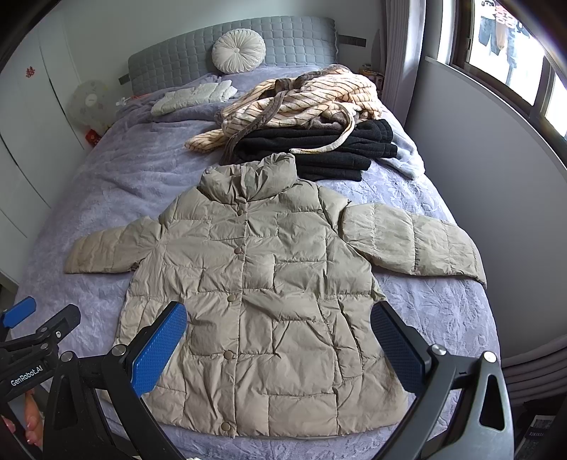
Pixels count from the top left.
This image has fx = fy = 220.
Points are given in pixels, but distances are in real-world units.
> Tell me the distance between pixel [293, 363] and pixel [96, 206].
About 920 millimetres apart.
> If I'm looking through this camera, how far away is pixel [404, 316]?
The camera is 361 millimetres from pixel [404, 316].
> In terms of distance from the camera, by what margin does pixel [297, 309] exceed pixel [261, 358]?
Looks like 48 millimetres.
> I'd like the distance from the camera to pixel [454, 263].
Roughly 384 millimetres from the viewpoint.
> From where this photo was taken, how far away is pixel [366, 249]?
That's 419 millimetres.
> From the camera, how far is pixel [96, 206]?
663 millimetres, roughly.
> How distant is pixel [454, 263] from pixel [404, 316]?
Straight line: 189 millimetres.
> What's the length of the vector from pixel [366, 249] to pixel [297, 309]?
Roughly 187 millimetres in a straight line.
